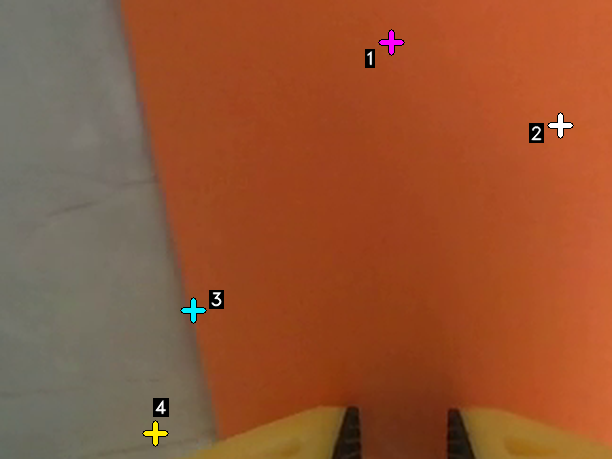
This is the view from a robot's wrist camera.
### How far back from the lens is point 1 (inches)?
3.4 in

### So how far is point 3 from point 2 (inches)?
2.0 in

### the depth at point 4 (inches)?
3.9 in

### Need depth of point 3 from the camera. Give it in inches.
3.7 in

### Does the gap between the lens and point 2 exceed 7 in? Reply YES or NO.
NO

